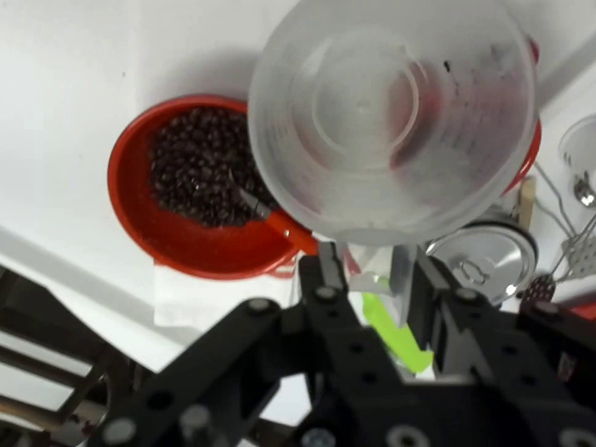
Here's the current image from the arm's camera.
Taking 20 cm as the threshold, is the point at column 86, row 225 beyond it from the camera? yes
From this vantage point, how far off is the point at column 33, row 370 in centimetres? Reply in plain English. Depth: 103.1 cm.
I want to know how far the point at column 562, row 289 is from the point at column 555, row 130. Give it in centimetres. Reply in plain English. Just about 18.0 cm.
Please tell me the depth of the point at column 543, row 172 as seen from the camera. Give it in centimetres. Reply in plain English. The depth is 38.8 cm.
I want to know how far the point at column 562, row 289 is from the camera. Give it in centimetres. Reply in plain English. About 46.0 cm from the camera.
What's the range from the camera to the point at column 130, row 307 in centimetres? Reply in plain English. About 49.6 cm from the camera.
